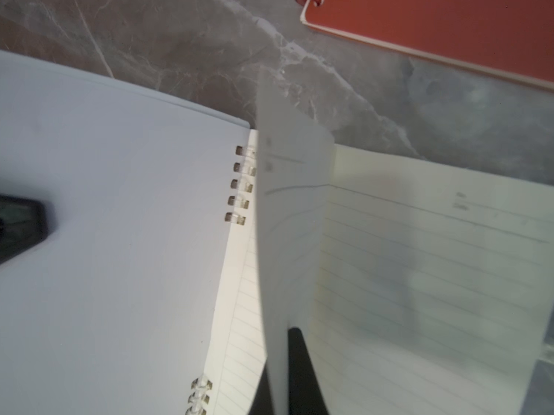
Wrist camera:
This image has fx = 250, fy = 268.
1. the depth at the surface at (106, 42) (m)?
0.252 m or so.
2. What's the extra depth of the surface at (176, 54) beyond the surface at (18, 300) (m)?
Looks like 0.088 m.
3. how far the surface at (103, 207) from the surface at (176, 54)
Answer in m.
~0.140 m
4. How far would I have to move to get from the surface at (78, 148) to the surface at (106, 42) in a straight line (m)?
Around 0.204 m.
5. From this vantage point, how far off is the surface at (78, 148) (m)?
Close to 0.116 m.
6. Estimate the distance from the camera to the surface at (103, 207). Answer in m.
Maybe 0.124 m.
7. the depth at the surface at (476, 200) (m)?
It's about 0.105 m away.
